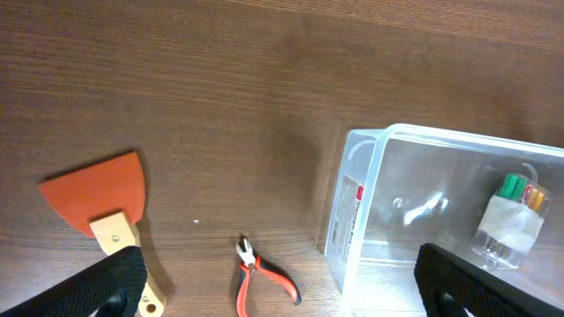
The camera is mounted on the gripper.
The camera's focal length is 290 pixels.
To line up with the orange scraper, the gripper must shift left.
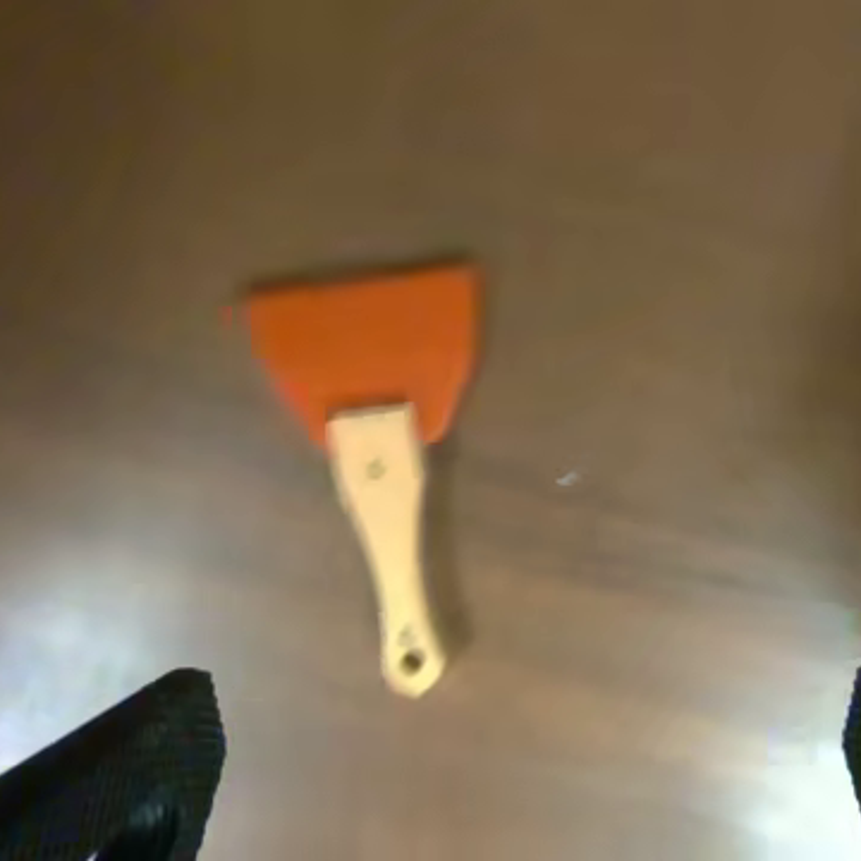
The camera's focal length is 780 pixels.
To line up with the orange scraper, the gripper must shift left.
